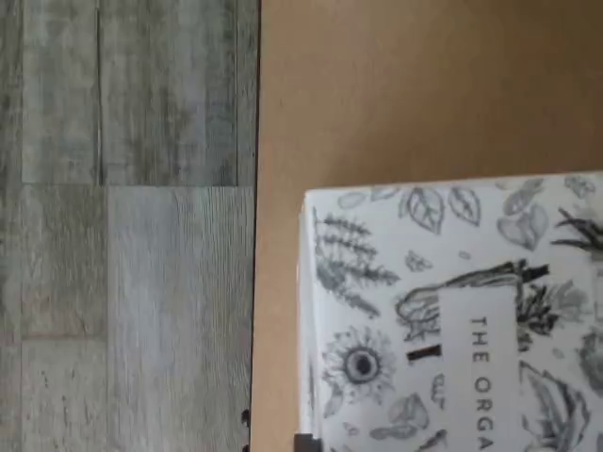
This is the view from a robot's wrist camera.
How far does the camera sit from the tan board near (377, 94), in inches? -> 11.6
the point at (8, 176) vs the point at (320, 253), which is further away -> point at (8, 176)
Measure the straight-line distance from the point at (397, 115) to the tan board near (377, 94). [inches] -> 0.6
